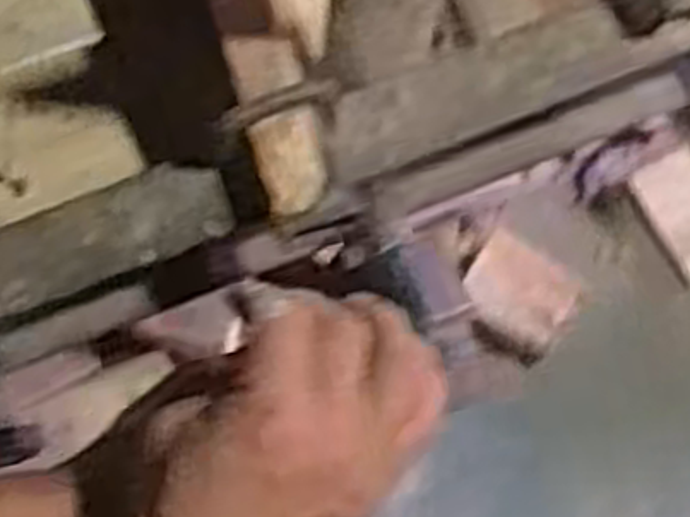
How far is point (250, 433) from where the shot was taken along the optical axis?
471 mm

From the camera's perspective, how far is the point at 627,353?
5.192ft

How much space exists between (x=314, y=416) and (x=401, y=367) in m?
0.05

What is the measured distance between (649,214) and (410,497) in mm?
443

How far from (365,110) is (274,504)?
0.35 meters

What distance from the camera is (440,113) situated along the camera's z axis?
78.7 cm

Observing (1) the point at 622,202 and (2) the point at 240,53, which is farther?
(1) the point at 622,202

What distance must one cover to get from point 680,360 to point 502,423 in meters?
0.22

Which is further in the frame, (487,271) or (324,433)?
(487,271)

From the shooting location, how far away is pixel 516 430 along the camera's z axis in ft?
5.11

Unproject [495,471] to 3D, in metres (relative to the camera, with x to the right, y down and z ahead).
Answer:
(0.172, 0.244, 1.541)

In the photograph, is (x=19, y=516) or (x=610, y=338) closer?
(x=19, y=516)

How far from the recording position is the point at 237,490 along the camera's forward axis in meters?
0.47

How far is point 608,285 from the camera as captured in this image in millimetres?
1594

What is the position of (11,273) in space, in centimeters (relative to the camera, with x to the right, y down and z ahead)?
(-18.8, 0.8, 74.1)

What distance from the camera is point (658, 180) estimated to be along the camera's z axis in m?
1.61

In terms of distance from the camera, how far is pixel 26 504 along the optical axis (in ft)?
1.71

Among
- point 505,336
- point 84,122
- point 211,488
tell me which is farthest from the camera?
point 505,336

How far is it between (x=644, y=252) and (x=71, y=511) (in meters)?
1.18

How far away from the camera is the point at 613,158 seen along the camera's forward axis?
5.283 feet

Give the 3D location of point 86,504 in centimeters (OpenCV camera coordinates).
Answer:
(-10.2, 9.7, 52.4)

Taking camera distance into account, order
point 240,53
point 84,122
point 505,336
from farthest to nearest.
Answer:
1. point 505,336
2. point 84,122
3. point 240,53
